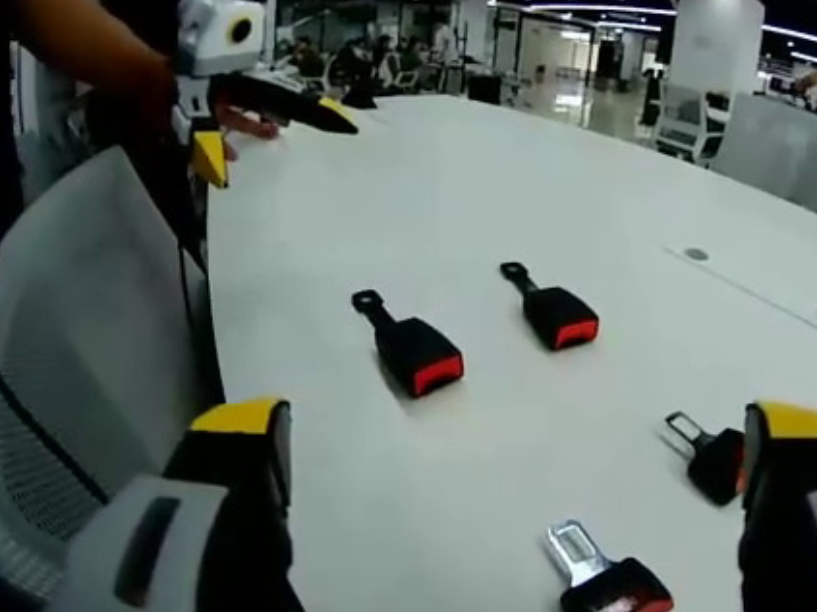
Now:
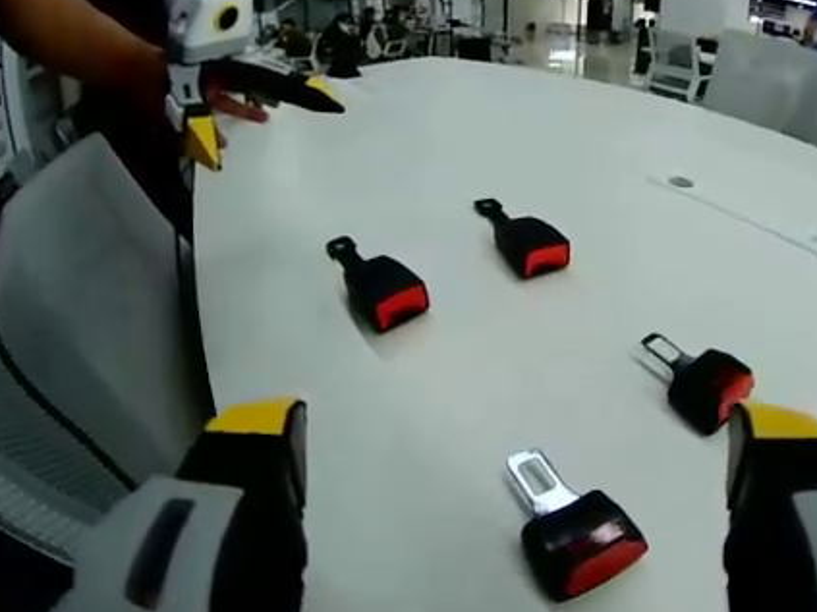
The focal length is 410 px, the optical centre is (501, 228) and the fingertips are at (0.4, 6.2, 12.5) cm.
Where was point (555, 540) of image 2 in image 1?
[593, 601]
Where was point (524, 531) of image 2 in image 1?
[563, 596]
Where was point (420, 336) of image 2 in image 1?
[453, 404]
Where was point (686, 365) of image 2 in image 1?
[707, 443]
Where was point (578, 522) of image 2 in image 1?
[613, 585]
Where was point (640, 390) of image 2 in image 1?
[664, 466]
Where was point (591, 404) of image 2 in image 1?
[620, 478]
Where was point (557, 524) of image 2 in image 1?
[594, 588]
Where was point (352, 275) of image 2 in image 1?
[383, 334]
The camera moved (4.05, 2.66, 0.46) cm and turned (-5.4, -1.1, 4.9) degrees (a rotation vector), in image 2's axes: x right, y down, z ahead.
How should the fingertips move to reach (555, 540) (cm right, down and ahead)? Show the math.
Match in image 1: (593, 601)
Lens distortion: too large to triangulate
Estimated depth ≈ 13.9 cm
Right of the camera ≈ 2.4 cm
Down from the camera ≈ 13.6 cm
From the fingertips = (right, down, depth) - fingertips = (2.4, 13.6, 13.9) - (0.4, 6.2, 12.5) = (2.0, 7.4, 1.4) cm
Would closing now pinch that exact spot? no
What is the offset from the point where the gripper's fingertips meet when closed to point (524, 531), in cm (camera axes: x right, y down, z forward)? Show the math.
Match in image 1: (563, 596)
Lens distortion: too large to triangulate
Estimated depth ≈ 15.2 cm
Right of the camera ≈ 1.1 cm
Down from the camera ≈ 14.1 cm
From the fingertips = (right, down, depth) - fingertips = (1.1, 14.1, 15.2) - (0.4, 6.2, 12.5) = (0.7, 7.9, 2.7) cm
Would closing now pinch that exact spot? no
